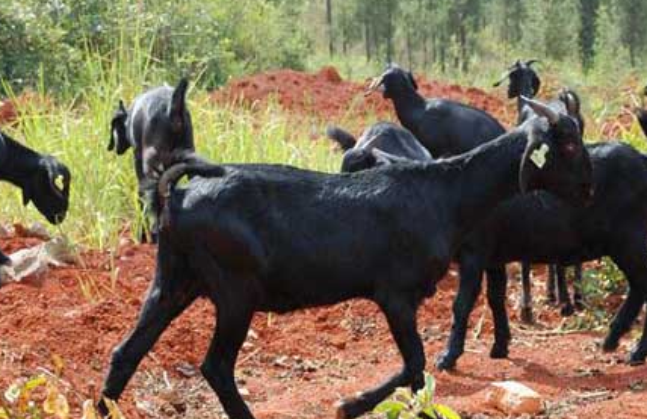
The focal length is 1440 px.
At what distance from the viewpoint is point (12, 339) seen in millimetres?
8028

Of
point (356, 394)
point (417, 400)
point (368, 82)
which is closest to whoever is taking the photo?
point (417, 400)

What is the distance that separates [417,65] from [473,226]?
4587 cm

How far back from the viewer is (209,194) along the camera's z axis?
20.5 feet

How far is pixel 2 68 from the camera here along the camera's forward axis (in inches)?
696

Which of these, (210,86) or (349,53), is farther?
(349,53)

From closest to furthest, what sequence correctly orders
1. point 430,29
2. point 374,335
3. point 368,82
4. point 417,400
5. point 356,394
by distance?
point 417,400 → point 356,394 → point 374,335 → point 368,82 → point 430,29

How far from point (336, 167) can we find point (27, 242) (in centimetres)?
317

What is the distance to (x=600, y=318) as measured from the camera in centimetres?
965

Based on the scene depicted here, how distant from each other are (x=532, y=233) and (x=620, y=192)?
0.57 m

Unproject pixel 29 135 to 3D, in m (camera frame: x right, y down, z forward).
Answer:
(-2.59, -0.65, 12.76)

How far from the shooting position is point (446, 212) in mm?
6805

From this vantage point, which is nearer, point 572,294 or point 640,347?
point 640,347

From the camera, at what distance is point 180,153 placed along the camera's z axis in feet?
21.5

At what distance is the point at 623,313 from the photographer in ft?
28.5

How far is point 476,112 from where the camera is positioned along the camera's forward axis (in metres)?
12.5

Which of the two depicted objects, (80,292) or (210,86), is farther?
(210,86)

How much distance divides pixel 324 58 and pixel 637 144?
26.5 meters

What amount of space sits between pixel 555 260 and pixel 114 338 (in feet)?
8.82

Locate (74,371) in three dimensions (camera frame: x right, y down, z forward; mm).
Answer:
(-1360, 885, 7895)

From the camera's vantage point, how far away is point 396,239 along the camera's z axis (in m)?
6.58

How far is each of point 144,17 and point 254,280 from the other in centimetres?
1172

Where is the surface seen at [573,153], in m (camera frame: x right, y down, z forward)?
(1.22, -0.27, 6.97)
